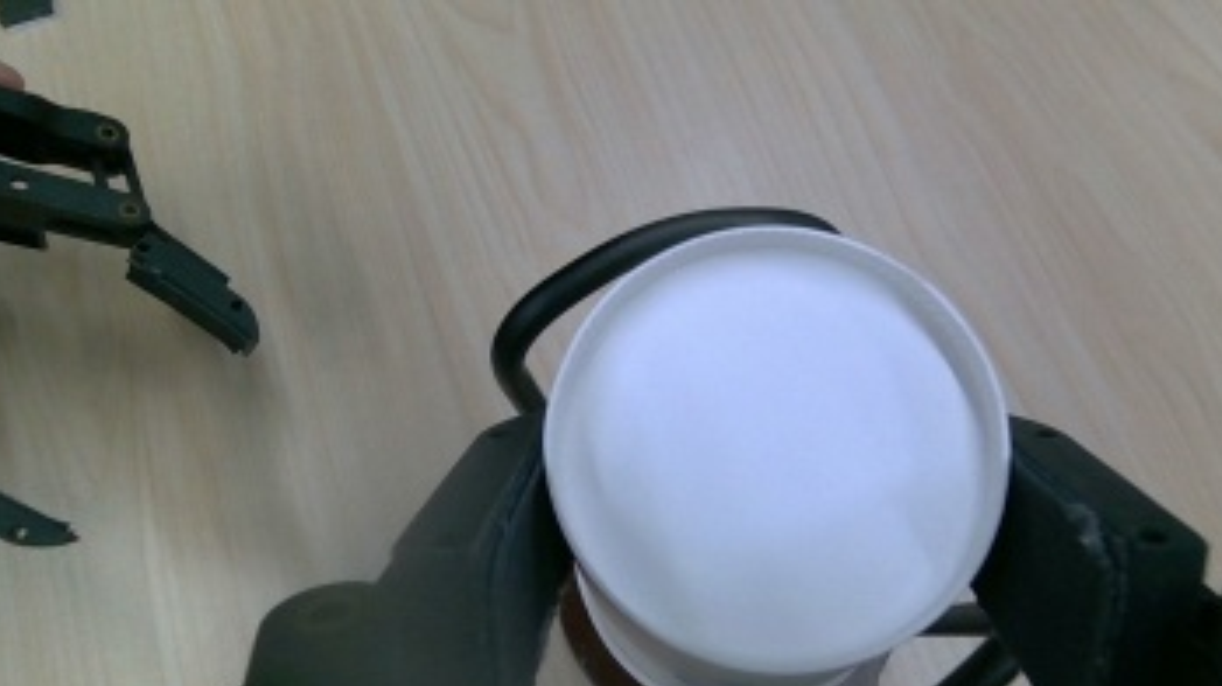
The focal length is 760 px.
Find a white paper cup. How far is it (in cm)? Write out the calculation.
Location: (779, 428)
Endpoints: (566, 532), (998, 388)
Span in the image = sqrt((998 - 566)^2 + (532 - 388)^2) = 455 px
Real span: about 5.0 cm
Distance from the camera = focal length * real span / span in the image = 760 * 5.0 / 455 = 8.4 cm
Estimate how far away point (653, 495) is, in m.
0.083
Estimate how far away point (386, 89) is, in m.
0.294
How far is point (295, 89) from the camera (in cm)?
29.4
